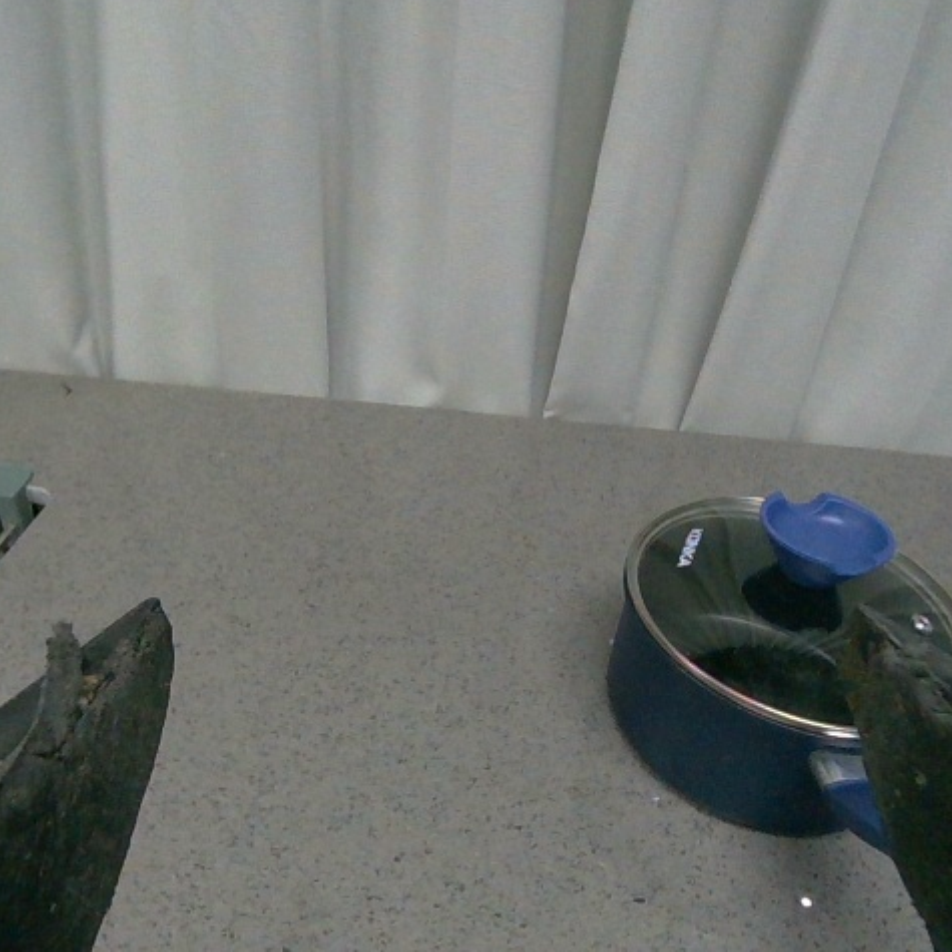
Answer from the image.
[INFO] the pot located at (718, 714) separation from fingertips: 30 cm.
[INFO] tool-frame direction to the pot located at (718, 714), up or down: Down.
